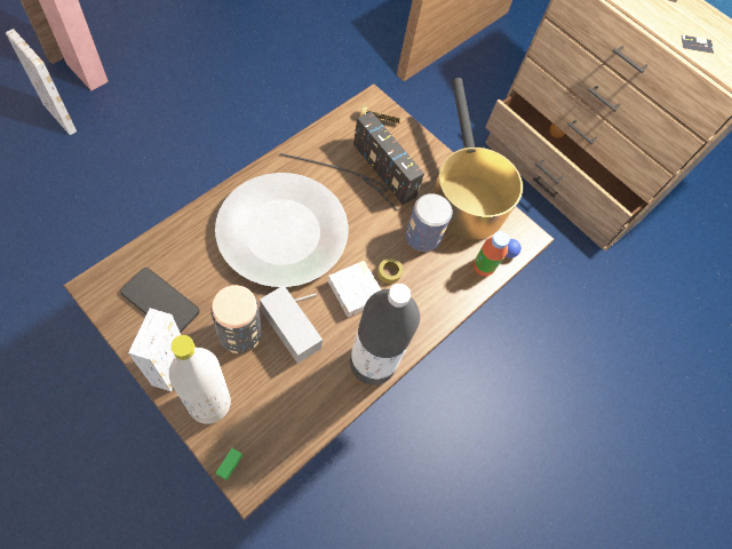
**I'd like the distance from the camera to the plate located at (281,229).**
122.9 centimetres

**distance camera the bottle located at (198,381)**
86.0 centimetres

**Tell me the distance between the plate located at (281,229) and the bottle located at (198,381).**
45.0 centimetres

**What's the depth of the spot at pixel (233,49) in this frame?**
262.3 centimetres

**The spot at pixel (458,359) vs the spot at pixel (429,324), which is nearer the lens?**
the spot at pixel (429,324)

**Checking: how far is the phone located at (159,297) from the spot at pixel (304,427)?**
37.1 centimetres

